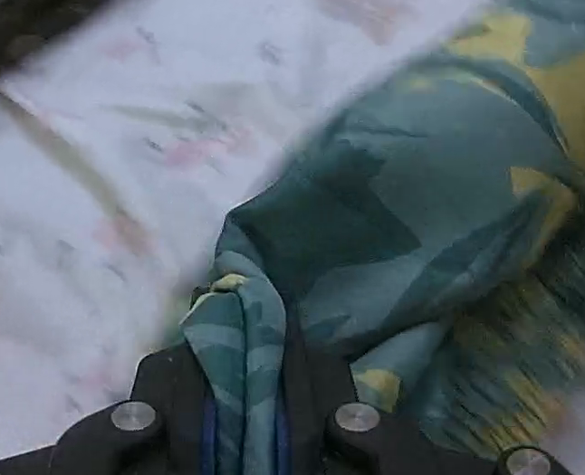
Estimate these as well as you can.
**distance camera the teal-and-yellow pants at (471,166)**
It's about 0.134 m away.

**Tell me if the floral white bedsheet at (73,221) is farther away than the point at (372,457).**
Yes

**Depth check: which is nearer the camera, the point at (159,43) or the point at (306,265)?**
the point at (306,265)

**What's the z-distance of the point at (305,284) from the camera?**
I'd estimate 0.129 m.

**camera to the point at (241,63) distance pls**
That's 0.306 m.

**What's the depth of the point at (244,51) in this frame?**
The camera is 0.312 m from the point at (244,51).

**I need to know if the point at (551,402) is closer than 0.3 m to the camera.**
Yes

